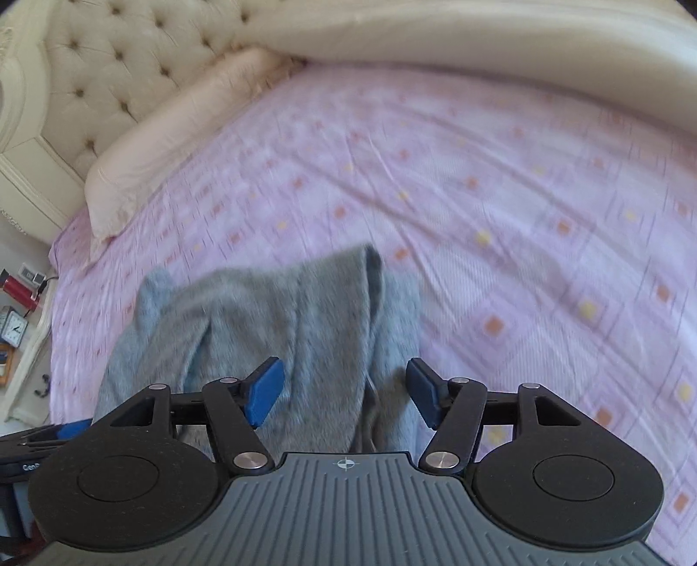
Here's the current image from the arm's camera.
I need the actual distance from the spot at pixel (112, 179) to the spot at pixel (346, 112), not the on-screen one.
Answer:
Approximately 53.0 cm.
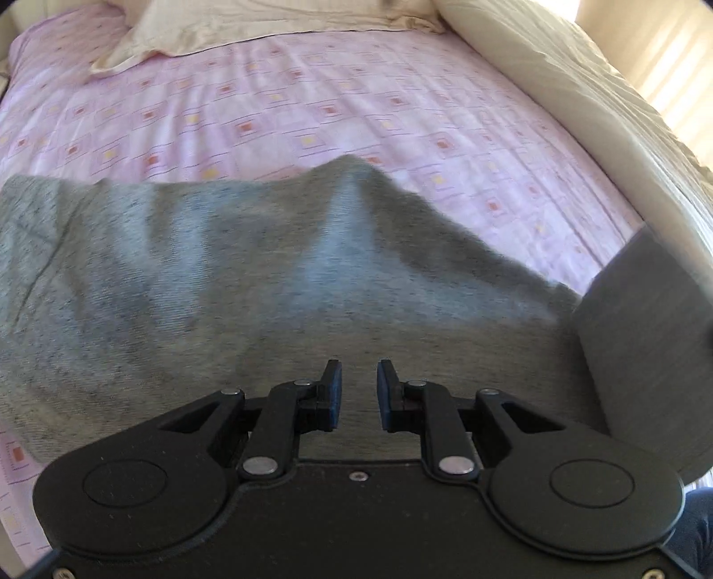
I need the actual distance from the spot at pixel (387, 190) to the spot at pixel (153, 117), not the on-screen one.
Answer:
Approximately 24.1 cm.
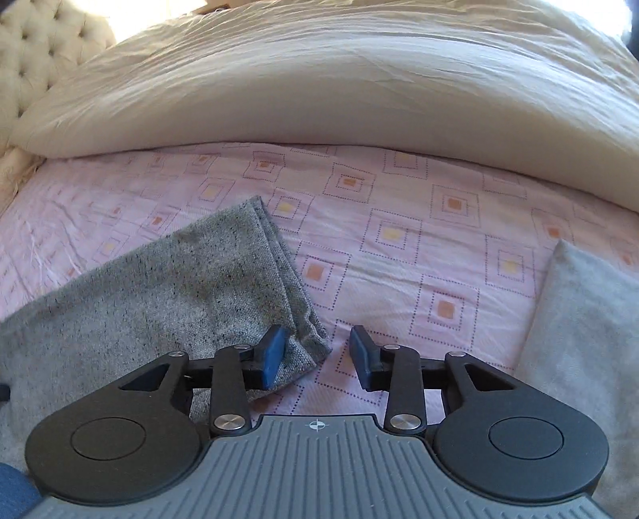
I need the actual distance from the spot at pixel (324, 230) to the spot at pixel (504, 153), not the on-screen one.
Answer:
Approximately 17.4 cm.
